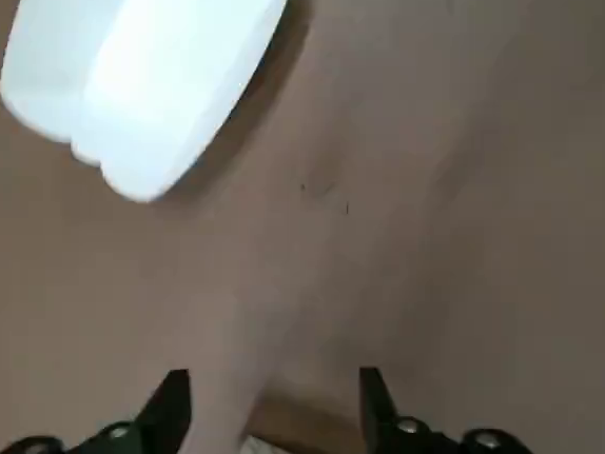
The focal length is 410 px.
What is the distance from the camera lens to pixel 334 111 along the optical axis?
22.1 centimetres

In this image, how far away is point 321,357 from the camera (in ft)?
0.852

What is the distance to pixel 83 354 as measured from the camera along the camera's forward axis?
0.290 metres

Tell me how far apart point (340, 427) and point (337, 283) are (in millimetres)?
104

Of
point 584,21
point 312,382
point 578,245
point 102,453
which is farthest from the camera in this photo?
point 312,382

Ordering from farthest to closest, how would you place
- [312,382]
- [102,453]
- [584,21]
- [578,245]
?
[312,382] → [578,245] → [584,21] → [102,453]

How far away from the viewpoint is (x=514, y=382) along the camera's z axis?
9.56 inches

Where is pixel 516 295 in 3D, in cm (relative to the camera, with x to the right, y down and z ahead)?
(12.1, 3.9, 23.0)

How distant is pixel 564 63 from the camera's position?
198mm

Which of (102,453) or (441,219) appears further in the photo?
(441,219)

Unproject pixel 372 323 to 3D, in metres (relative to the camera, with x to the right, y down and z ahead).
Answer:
(0.043, 0.059, 0.248)

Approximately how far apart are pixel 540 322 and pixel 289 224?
0.154 m

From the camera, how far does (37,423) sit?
0.315 meters

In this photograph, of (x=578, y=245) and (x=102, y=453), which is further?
(x=578, y=245)

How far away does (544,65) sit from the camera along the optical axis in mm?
200

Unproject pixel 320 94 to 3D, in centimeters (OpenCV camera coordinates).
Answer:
(1.0, -7.1, 22.0)

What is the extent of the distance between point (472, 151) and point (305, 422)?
0.667 ft

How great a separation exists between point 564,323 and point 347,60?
0.190 meters

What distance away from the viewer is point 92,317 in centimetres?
28.1

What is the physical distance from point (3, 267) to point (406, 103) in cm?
28.9

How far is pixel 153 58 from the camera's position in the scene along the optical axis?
22.1cm

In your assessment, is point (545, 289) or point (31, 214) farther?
point (31, 214)

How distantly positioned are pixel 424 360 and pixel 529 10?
196mm
